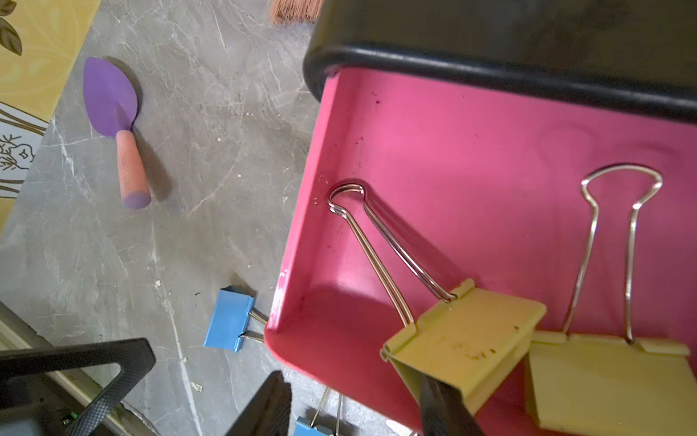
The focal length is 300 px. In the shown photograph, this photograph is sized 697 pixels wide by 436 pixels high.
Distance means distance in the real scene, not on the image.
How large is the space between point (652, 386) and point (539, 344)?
0.034 m

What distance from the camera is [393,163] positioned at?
14.3 centimetres

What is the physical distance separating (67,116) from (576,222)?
22.07 inches

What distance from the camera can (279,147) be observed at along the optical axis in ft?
1.017

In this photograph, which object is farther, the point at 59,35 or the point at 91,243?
the point at 59,35

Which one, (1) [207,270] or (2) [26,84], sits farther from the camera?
(2) [26,84]

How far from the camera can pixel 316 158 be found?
0.123 m

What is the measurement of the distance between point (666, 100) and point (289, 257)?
0.409 ft

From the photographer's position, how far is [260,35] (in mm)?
336

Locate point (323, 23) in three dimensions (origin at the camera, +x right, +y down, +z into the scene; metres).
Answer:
(-0.009, -0.066, 0.109)

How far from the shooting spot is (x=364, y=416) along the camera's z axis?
0.838 feet

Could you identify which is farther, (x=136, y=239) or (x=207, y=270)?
(x=136, y=239)

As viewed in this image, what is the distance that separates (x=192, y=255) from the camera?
320 mm

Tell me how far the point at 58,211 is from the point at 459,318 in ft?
1.611

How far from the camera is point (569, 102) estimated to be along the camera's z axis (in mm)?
81

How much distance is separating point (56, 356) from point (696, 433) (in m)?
0.262

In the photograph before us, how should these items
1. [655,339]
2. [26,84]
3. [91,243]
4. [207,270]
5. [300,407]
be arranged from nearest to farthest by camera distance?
[655,339] < [300,407] < [207,270] < [91,243] < [26,84]

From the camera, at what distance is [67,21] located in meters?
0.446

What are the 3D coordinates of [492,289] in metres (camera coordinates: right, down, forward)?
(0.063, 0.029, 0.131)

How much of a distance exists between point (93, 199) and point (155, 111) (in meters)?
0.128

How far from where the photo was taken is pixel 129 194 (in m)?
0.313

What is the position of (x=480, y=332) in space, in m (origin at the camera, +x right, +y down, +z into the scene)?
(0.046, 0.037, 0.105)

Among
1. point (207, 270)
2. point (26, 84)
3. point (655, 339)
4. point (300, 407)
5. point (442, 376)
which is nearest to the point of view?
point (442, 376)
